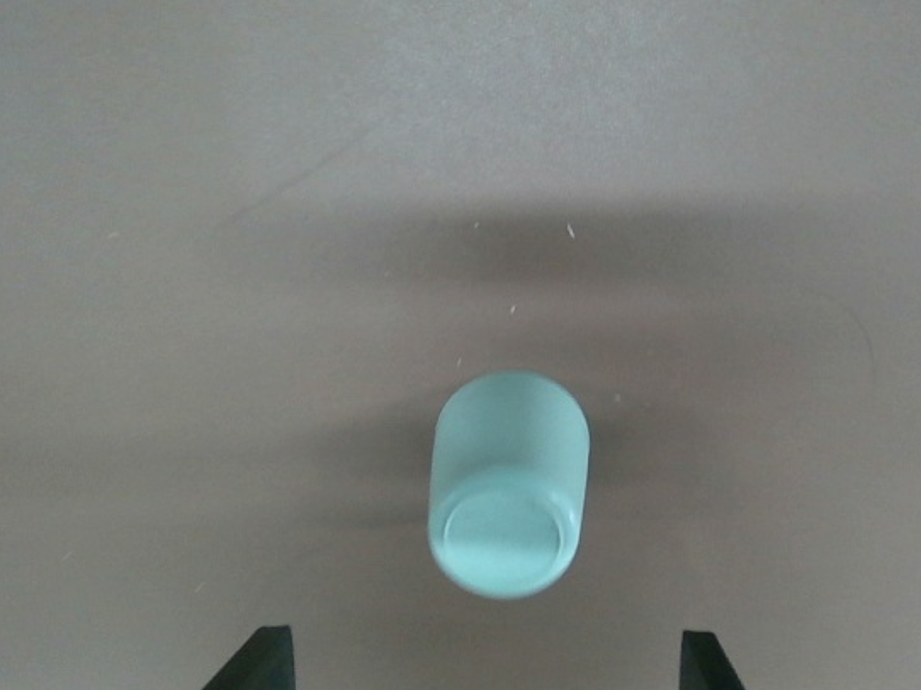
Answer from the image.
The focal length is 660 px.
Along the gripper's forward direction, how far do the fingertips have left to the mint green cup? (in mm) Format: JSON
=> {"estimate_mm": 71}
vertical offset of the mint green cup from the tool axis in the gripper's own frame? (in mm) Format: JSON Use signs: + is up.
=> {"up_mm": 24}
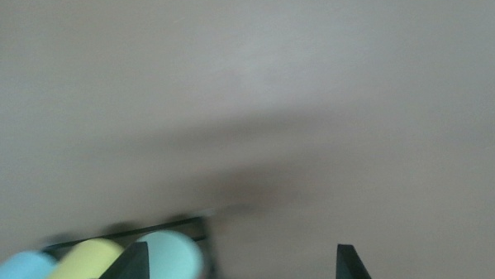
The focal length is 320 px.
Along the gripper's forward direction, how far do the fingertips have left to the mint green cup near (x=165, y=274)? (in mm) Format: JSON
=> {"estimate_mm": 133}
vertical offset of the mint green cup near (x=165, y=274) from the tool axis in the gripper's own frame? (in mm) Format: JSON Positive means up.
=> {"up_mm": -90}
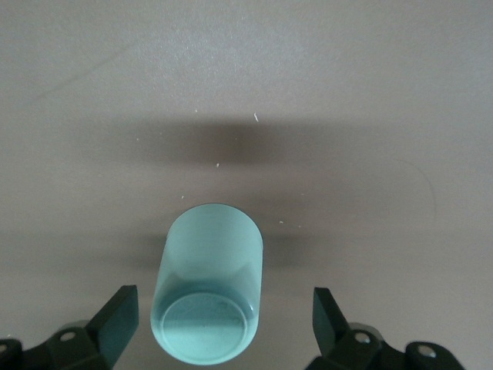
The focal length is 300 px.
vertical offset of the mint cup near (x=208, y=286) from the tool axis in the gripper's own frame? (in mm) Format: JSON Use signs: + is up.
=> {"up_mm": 13}
